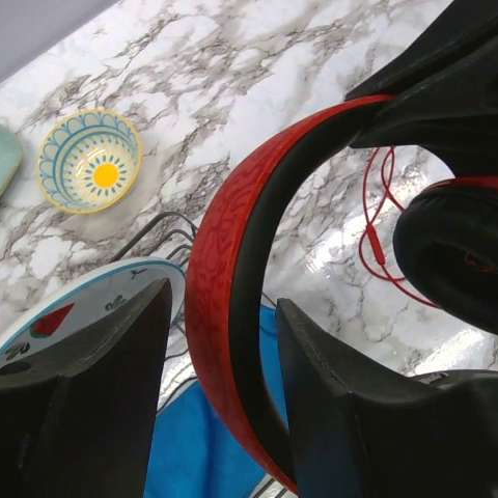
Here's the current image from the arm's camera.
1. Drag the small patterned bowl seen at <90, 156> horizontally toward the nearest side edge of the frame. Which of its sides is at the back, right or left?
Right
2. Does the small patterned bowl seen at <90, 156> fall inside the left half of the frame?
Yes
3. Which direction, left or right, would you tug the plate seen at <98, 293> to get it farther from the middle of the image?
Left
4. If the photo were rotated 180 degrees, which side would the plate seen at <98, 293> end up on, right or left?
Right
